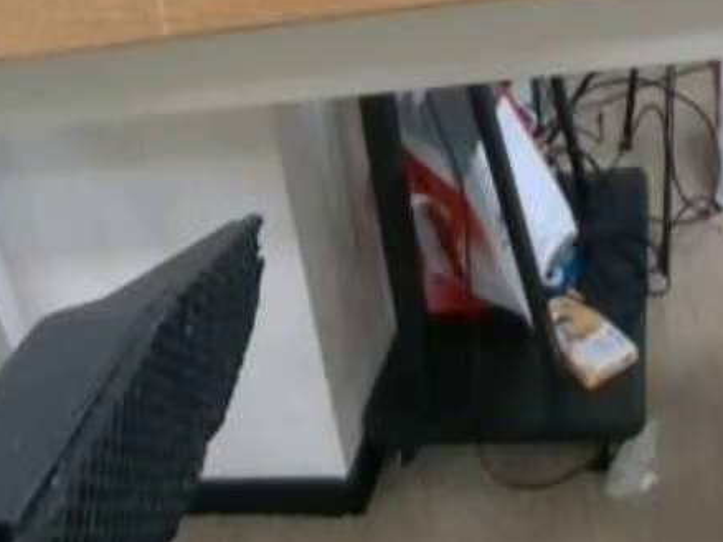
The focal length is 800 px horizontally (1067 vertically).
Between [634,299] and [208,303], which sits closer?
[208,303]

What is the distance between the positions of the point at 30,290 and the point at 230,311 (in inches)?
49.19

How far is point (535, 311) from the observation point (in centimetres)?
120.6

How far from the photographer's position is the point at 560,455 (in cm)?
123.5

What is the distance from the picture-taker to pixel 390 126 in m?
1.196

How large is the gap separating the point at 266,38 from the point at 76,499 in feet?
0.537

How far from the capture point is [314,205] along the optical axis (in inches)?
46.08

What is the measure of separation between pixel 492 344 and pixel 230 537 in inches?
18.27

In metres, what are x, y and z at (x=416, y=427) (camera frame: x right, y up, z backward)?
(0.090, -0.179, -1.248)

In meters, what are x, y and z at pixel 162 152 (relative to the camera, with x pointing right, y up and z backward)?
(-0.254, 0.119, -1.130)

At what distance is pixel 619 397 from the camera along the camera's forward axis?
1.166 m

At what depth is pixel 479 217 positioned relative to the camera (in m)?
1.287

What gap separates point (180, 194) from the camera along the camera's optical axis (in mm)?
1145

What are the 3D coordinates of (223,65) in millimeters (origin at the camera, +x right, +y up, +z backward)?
(-38, 45, -242)

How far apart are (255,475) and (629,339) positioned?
0.610 meters

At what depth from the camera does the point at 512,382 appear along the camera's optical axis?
1252 mm

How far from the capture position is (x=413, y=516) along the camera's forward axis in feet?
4.057

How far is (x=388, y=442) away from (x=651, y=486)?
0.403m

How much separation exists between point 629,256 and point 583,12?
1.275 m
